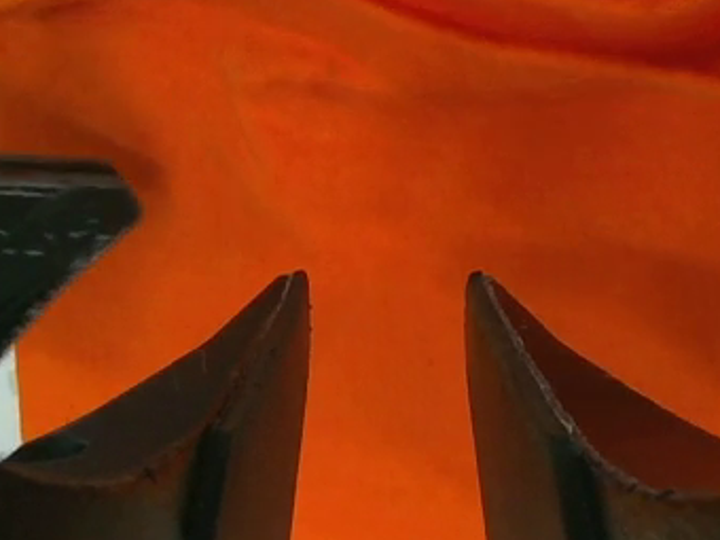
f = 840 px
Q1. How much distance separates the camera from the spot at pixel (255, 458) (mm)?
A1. About 91 mm from the camera.

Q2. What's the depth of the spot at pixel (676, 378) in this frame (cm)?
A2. Around 17.3 cm.

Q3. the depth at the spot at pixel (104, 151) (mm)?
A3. It's about 221 mm away.

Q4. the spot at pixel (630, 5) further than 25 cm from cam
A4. No

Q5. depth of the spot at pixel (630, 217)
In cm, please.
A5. 16.6 cm.

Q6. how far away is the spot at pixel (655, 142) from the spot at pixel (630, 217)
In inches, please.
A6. Somewhere around 0.6 in.

